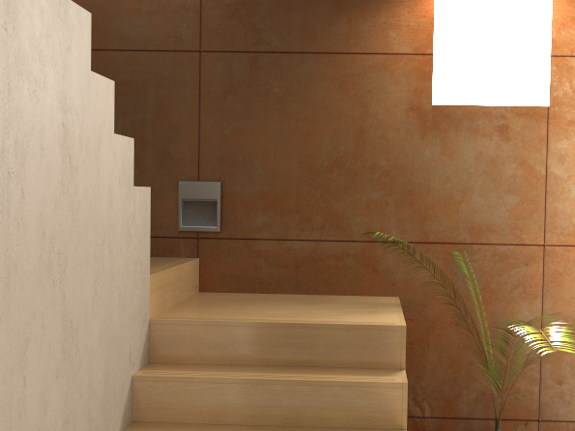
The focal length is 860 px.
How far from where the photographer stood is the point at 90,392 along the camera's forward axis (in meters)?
2.82

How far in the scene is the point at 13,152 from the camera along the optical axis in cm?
220

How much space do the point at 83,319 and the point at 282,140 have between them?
6.49ft

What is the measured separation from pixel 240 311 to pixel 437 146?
1391mm

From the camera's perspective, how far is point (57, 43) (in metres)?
2.49

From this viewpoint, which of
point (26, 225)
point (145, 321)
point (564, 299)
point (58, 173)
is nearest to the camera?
point (26, 225)

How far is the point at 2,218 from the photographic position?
84.3 inches

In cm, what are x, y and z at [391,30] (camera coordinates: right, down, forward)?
(54, -95, 441)

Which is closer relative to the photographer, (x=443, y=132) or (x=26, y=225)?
(x=26, y=225)

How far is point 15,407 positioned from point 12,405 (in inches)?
1.0

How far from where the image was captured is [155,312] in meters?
3.63

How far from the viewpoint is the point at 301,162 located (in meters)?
4.47

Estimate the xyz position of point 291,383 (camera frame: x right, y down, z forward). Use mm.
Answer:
(15, 635, 3239)

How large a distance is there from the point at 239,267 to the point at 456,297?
1.17 meters

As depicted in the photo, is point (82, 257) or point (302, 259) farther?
point (302, 259)

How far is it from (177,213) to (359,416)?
5.75 feet

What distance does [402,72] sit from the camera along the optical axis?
4.41m

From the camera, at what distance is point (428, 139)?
14.4 feet

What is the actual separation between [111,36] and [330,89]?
1.18 meters

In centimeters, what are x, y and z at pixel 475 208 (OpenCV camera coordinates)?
(97, -4, 438)

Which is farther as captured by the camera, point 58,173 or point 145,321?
point 145,321

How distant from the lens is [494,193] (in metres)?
4.37

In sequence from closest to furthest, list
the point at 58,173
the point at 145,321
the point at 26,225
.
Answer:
the point at 26,225
the point at 58,173
the point at 145,321
